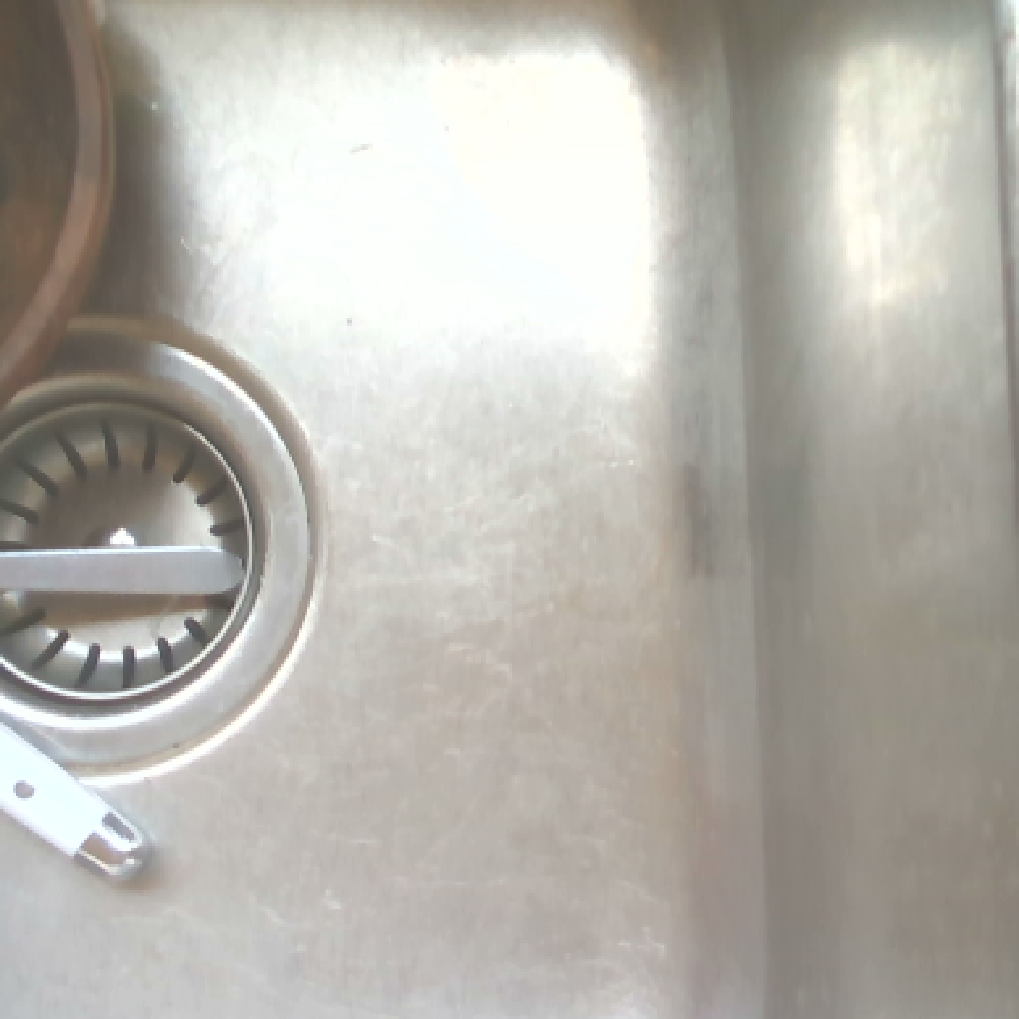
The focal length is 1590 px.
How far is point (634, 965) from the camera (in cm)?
39.8
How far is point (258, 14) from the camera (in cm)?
40.9
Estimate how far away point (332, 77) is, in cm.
40.9
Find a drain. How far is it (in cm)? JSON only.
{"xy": [93, 476], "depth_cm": 40.8}
